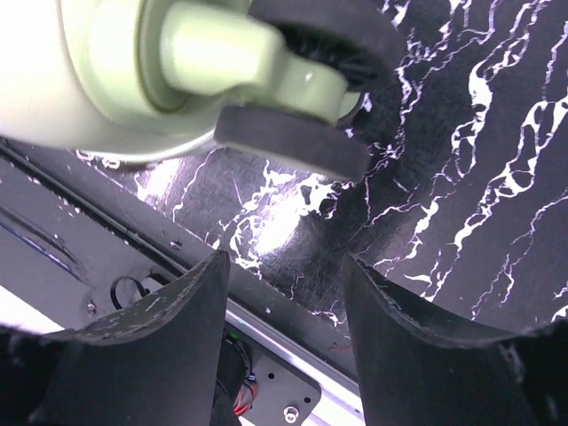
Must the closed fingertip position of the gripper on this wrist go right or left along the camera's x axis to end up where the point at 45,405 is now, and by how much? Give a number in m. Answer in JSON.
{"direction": "left", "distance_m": 0.028}

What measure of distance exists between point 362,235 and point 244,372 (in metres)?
0.163

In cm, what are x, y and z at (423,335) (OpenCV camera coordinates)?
(2.5, 2.2, 6.4)

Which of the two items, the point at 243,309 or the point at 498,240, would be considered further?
the point at 243,309

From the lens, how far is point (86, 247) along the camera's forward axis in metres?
0.336

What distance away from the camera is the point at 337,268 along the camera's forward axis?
30.9cm

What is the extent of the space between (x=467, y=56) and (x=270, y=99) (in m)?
0.241

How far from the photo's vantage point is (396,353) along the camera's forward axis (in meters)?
0.075

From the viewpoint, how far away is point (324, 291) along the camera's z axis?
0.314 m

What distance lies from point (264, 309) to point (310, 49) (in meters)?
0.269

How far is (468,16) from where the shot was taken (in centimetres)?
26.6

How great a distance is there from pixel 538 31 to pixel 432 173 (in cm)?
12.9

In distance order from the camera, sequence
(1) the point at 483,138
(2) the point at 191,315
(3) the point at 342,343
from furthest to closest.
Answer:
(3) the point at 342,343
(1) the point at 483,138
(2) the point at 191,315

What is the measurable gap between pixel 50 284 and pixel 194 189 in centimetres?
18.3

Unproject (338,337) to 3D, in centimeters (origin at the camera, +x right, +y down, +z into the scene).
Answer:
(4.8, 11.3, 32.4)

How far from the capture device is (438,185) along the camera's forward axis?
0.287m

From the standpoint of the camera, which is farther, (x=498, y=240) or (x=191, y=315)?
(x=498, y=240)

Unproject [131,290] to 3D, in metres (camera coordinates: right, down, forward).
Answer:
(-0.149, 0.070, 0.330)

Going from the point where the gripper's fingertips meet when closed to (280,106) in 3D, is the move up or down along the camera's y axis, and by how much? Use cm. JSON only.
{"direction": "up", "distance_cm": 5.2}

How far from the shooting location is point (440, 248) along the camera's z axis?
0.967 feet

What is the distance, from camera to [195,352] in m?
0.096

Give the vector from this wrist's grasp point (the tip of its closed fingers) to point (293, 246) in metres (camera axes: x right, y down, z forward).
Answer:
(0.007, 0.007, 0.162)

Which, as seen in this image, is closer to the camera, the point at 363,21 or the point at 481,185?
the point at 363,21

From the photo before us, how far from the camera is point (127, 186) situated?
322mm

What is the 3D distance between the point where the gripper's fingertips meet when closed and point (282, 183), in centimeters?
16.2

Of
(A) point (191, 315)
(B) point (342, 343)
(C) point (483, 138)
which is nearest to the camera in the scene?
(A) point (191, 315)

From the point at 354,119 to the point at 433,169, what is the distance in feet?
0.253
